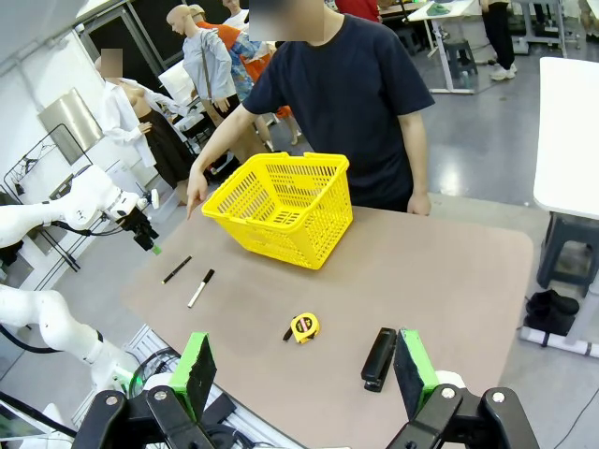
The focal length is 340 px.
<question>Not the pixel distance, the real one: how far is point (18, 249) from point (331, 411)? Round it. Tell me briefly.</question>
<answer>Close to 426 centimetres.</answer>
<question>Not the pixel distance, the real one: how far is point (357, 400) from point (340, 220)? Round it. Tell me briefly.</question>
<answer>Close to 43 centimetres.</answer>
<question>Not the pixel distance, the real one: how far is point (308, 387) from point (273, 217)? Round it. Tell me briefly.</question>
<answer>Close to 57 centimetres.</answer>
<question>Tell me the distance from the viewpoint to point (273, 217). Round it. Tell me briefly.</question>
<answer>Estimated at 105 centimetres.</answer>
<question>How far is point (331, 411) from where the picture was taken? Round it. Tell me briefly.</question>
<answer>56 centimetres, roughly.</answer>
